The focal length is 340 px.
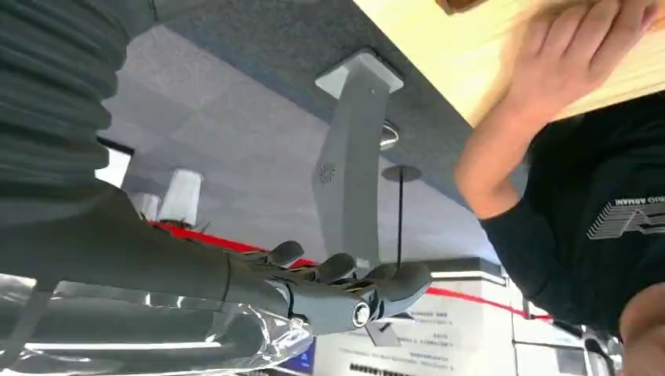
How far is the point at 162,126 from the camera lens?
82.06 inches

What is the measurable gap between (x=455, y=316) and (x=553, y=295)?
4549 mm

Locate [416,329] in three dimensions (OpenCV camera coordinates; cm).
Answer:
(124.3, 206.5, 501.2)

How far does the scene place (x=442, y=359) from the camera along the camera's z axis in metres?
4.672

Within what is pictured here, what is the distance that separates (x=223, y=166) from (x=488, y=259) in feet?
13.367

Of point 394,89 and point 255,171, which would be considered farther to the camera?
point 255,171

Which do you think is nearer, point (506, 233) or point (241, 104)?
point (506, 233)

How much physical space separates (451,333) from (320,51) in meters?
4.506

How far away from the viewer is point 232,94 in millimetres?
1746

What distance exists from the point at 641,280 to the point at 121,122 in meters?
2.420

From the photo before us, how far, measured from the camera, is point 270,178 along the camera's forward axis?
2723 mm

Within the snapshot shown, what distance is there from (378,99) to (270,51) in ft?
1.672

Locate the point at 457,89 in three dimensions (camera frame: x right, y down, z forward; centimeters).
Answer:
(17.3, -14.0, 46.8)

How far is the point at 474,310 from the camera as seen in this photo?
461.8 centimetres

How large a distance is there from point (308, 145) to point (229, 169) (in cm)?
77.8

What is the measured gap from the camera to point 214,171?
2676 millimetres

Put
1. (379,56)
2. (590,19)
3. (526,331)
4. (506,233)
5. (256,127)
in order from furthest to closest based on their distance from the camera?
1. (526,331)
2. (256,127)
3. (379,56)
4. (506,233)
5. (590,19)

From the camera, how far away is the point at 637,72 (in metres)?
0.405

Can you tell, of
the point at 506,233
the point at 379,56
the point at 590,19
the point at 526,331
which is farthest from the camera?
the point at 526,331

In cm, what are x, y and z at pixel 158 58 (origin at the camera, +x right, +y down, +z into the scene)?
(-79.4, -60.1, 152.9)

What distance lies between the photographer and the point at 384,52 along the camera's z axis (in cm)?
141.3

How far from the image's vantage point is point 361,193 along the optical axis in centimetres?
130.8

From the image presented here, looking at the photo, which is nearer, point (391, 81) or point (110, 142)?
point (391, 81)
